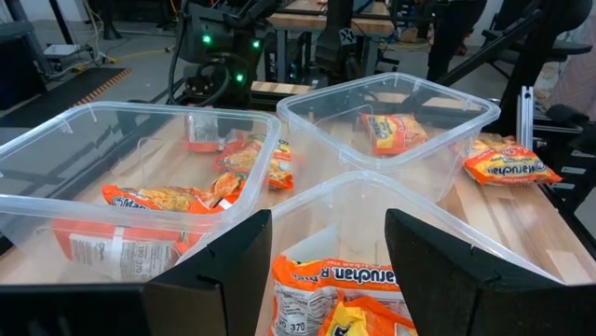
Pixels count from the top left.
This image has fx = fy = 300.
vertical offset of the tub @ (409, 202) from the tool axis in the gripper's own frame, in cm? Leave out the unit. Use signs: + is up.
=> -5.7
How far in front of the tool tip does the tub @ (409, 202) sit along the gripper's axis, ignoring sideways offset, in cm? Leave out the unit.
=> 13.7
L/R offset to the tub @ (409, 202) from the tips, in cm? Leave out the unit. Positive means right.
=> +8.2
